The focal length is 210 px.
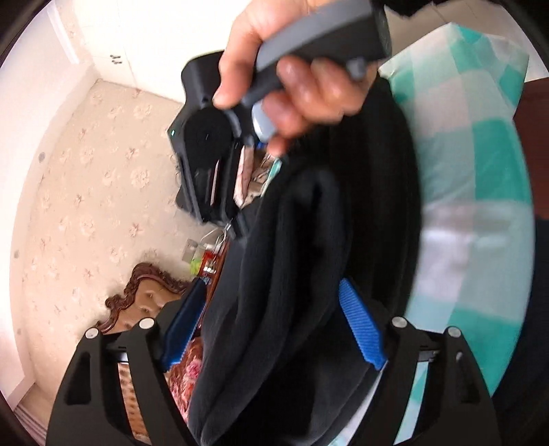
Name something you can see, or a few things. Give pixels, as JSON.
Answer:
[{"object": "black knit fabric pants", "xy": [285, 274]}]

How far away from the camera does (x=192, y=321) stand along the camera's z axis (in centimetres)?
8.3

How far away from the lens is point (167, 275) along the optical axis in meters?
1.386

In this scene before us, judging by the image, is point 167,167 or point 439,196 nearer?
point 439,196

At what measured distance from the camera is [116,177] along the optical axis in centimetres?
127.3

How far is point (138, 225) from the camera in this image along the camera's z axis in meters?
1.330

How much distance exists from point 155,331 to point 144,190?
1.605 m

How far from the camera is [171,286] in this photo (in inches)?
52.97

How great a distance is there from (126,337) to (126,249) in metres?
1.611

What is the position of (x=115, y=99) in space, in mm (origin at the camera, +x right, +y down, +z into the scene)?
(-1438, -1146, 1263)

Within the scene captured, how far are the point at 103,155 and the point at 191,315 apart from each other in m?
1.873

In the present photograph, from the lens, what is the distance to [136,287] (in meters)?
1.242

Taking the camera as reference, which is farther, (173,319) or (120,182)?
(120,182)

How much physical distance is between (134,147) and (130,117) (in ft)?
1.009

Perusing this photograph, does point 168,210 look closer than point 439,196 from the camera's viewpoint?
No

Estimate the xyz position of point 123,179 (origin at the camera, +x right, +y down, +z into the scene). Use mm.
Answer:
(-1141, -349, 1293)

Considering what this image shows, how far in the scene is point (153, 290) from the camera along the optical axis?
4.198 ft

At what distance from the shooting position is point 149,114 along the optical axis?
135.9 cm
